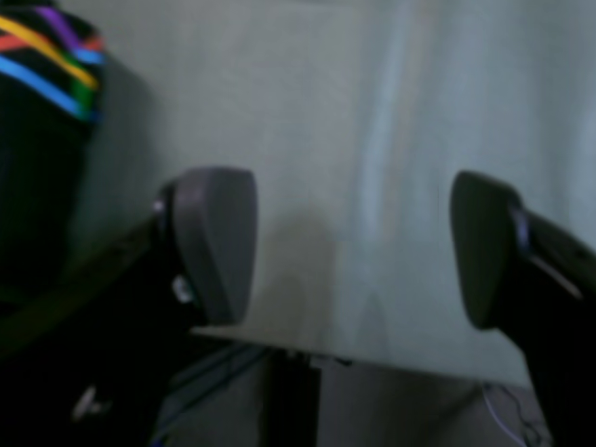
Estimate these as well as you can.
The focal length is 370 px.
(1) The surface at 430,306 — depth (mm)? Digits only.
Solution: 168
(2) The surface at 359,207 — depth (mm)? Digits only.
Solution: 184
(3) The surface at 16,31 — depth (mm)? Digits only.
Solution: 192
